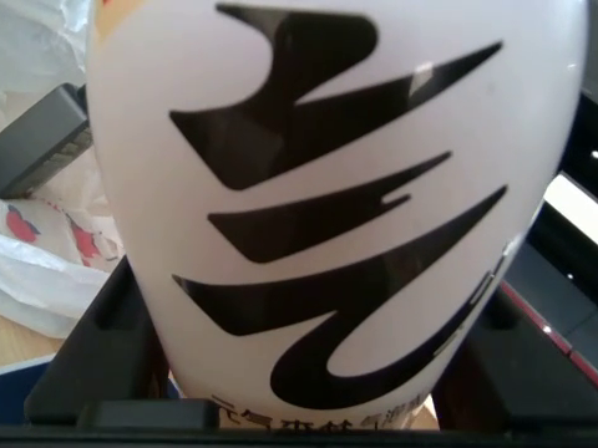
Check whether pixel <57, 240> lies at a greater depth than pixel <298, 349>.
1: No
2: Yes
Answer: 2
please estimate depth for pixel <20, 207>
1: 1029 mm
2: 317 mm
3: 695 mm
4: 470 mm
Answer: 2
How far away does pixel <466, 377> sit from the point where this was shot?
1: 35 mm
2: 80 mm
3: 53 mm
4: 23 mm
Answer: 2
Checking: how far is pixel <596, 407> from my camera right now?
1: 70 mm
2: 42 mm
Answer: 1
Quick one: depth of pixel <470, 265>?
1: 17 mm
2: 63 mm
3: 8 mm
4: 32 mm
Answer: 2
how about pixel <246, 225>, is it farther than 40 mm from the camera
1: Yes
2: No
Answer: 1
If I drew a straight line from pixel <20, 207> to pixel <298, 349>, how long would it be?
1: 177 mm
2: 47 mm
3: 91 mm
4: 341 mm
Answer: 4
